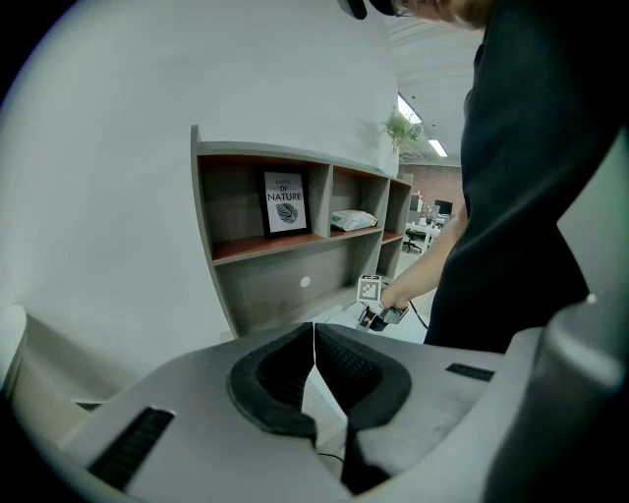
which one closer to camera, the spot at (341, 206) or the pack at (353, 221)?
the pack at (353, 221)
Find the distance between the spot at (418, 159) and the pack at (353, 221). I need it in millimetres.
4635 millimetres
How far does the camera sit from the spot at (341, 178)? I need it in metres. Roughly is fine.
0.56 metres
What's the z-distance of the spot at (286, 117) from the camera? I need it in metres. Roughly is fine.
0.35 metres
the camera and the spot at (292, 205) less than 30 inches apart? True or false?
true
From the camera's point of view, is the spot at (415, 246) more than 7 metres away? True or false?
false
